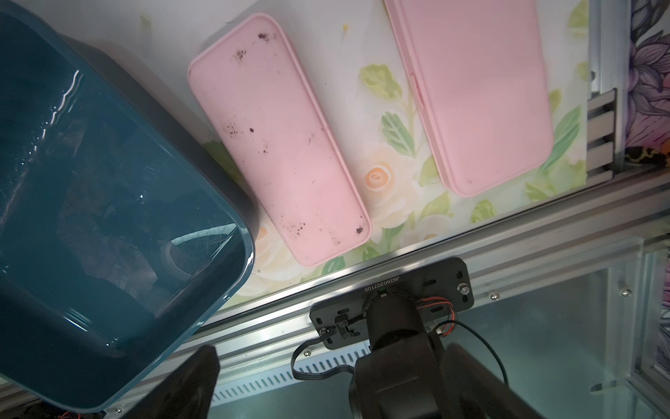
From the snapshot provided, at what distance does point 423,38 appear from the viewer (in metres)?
0.178

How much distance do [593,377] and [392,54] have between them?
0.484 m

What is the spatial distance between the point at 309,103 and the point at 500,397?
20.0cm

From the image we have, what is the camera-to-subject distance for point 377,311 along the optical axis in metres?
0.193

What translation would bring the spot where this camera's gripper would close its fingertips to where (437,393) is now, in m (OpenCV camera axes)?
(0.069, 0.053, 0.054)

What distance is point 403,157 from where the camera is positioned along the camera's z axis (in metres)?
0.237

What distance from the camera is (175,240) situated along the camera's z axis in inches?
10.98

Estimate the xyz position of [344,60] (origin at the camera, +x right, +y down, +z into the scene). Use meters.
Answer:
(0.014, -0.131, 0.209)

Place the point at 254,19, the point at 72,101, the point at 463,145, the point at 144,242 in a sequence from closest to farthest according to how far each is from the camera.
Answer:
the point at 254,19 < the point at 463,145 < the point at 72,101 < the point at 144,242

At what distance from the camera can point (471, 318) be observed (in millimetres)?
303

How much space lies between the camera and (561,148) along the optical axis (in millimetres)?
230

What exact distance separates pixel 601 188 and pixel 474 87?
186mm

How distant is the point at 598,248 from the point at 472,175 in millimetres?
194

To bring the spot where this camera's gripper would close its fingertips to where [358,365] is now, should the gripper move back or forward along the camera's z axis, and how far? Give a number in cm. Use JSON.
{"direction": "forward", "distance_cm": 8.4}

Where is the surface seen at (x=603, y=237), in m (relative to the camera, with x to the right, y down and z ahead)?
(0.305, 0.021, 0.261)

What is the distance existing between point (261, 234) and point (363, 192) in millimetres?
125

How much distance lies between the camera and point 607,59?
20.3 centimetres

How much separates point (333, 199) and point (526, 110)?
17.4 centimetres

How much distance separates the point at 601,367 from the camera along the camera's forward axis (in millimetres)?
324

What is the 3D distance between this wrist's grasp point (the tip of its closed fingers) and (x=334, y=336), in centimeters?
23.3

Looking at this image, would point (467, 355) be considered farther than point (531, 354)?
No

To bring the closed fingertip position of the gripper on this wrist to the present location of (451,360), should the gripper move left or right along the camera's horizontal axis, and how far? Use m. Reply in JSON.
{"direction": "right", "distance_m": 0.044}

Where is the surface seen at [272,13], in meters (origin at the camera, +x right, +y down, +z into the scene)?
(-0.048, -0.162, 0.199)

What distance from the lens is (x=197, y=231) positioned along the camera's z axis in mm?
274

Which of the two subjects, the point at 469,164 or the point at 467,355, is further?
the point at 469,164

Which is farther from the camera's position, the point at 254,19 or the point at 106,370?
the point at 106,370

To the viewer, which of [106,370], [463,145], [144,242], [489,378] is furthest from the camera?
[106,370]
